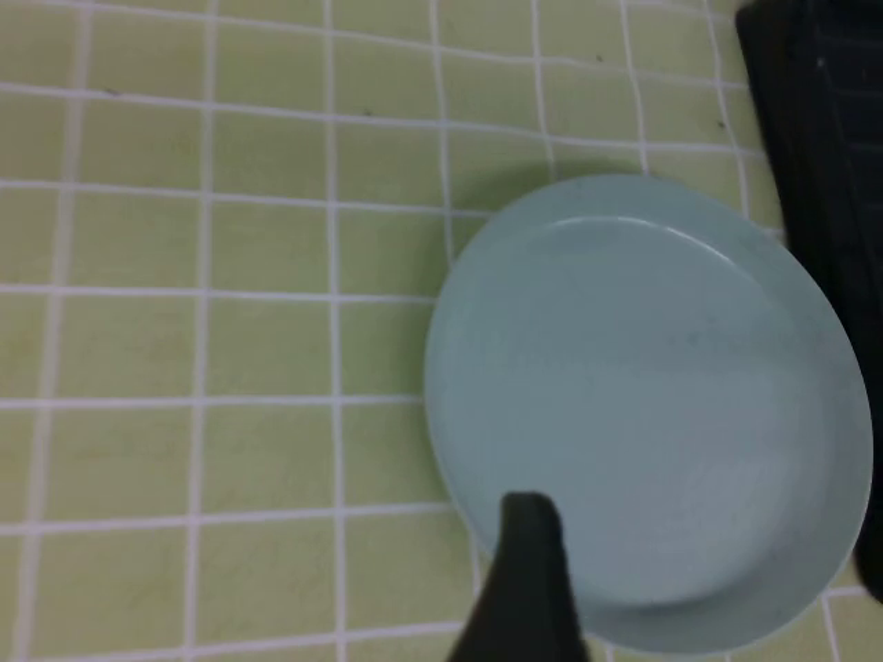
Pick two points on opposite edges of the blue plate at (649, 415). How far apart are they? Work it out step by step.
Real size ≈ 19.8 cm
Edge pixels: (458, 259), (843, 563)
Apparent size = √((843 - 458)² + (563 - 259)²) = 491 px
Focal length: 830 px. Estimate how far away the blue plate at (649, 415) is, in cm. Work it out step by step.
Depth = focal length × real size / apparent size = 830 × 19.8 / 491 = 33.5 cm
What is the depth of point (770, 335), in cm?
38.2
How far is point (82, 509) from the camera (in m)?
0.286
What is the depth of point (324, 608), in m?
0.294
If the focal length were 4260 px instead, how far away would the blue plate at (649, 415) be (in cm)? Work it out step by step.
Depth = focal length × real size / apparent size = 4260 × 19.8 / 491 = 171.8 cm
